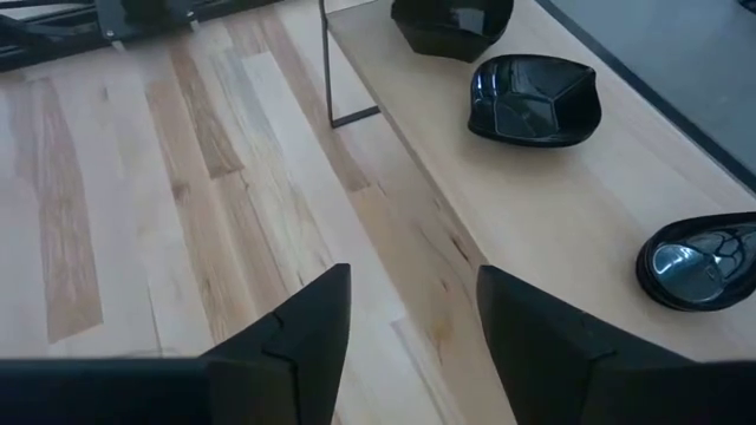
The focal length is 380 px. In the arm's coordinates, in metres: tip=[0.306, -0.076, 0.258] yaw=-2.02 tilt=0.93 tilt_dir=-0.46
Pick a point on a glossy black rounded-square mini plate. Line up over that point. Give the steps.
Glossy black rounded-square mini plate: pixel (536, 106)
Spot straight below the gripper: (389, 402)
Gap right in the picture: about 0.101 m
Gap up in the picture: about 0.170 m
Picture right, in the arm's axes = (cos(yaw), sin(yaw)) = (cos(-2.02), sin(-2.02)) = (-0.434, -0.901)
Picture up, in the arm's axes = (-sin(yaw), cos(yaw)) = (0.901, -0.434)
Move = gap right * picture right + gap up * picture up = 0.101 * (-0.434, -0.901) + 0.170 * (0.901, -0.434) = (0.109, -0.165) m
Target = tip + move = (0.306, -0.076) + (0.109, -0.165) = (0.415, -0.241) m
Length of the move = sqrt(0.109^2 + (-0.165)^2) = 0.198 m
Lined up before the move (within 0.02 m)? 0.198 >= 0.02, so no
